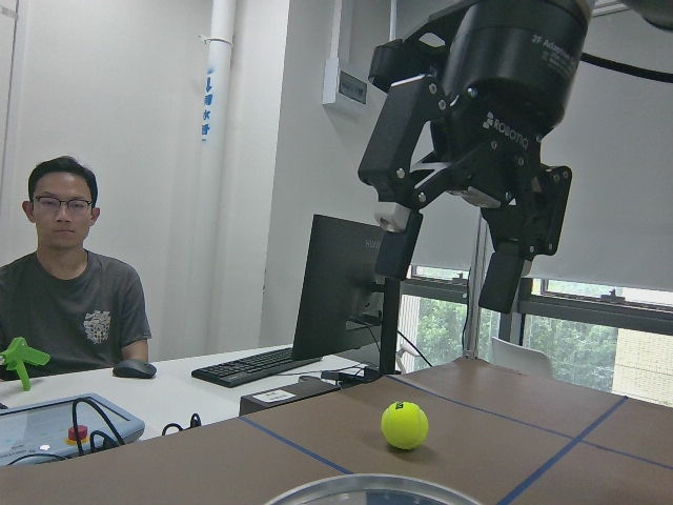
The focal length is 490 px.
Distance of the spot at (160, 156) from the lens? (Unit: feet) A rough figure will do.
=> 8 feet
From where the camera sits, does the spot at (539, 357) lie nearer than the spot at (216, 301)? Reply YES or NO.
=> YES
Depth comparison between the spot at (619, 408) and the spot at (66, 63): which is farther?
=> the spot at (66, 63)
